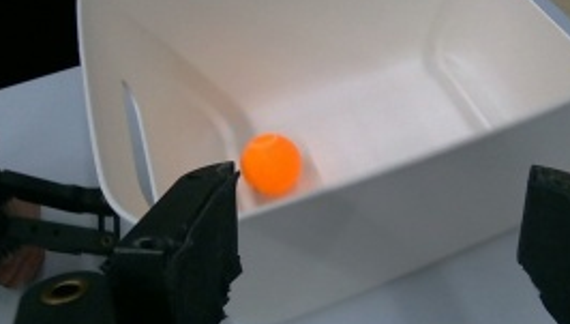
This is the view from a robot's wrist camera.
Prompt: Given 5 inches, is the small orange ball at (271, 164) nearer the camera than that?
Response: Nope

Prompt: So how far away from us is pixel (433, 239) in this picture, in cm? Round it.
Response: 24 centimetres

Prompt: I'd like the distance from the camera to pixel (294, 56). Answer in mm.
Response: 343 millimetres

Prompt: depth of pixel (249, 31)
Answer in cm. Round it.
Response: 32 centimetres

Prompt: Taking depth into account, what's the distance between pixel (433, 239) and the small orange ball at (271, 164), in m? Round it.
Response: 0.11 metres

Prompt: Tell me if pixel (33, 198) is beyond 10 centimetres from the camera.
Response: Yep

